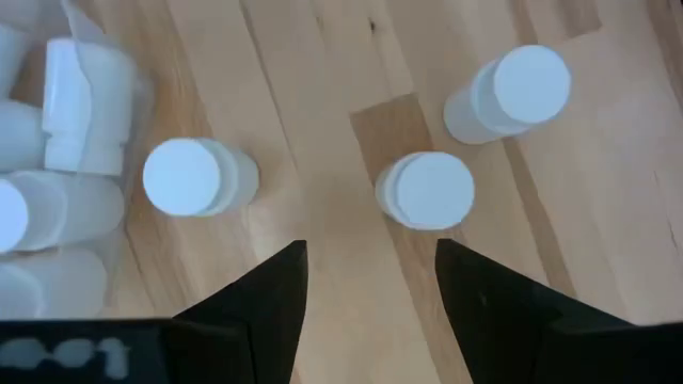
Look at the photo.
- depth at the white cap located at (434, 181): 156 millimetres
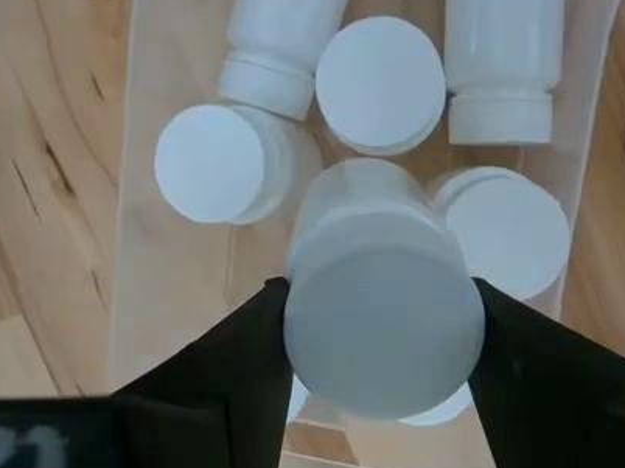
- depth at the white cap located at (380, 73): 140 millimetres
